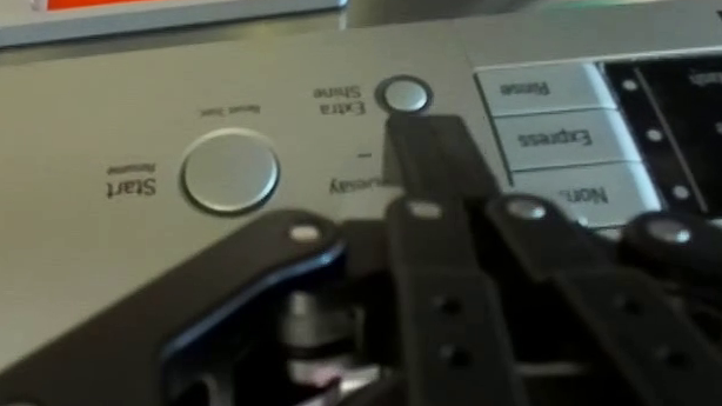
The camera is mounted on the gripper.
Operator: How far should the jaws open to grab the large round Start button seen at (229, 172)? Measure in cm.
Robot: 2.1 centimetres.
